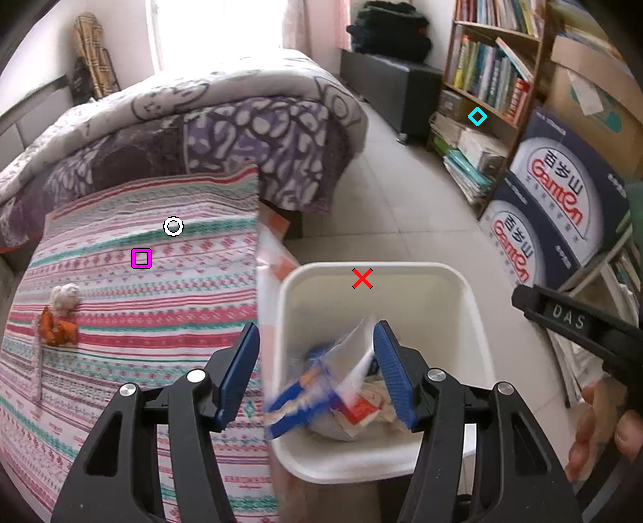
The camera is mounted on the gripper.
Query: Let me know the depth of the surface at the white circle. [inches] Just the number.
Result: 11.5
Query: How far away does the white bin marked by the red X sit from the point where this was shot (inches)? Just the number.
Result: 11.1
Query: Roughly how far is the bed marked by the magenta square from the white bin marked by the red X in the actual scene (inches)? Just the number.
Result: 11.5
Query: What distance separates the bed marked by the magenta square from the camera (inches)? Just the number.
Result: 10.8
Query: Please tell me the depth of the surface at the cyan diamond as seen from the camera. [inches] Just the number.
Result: 28.4
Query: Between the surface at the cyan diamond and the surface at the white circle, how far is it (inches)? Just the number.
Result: 43.8
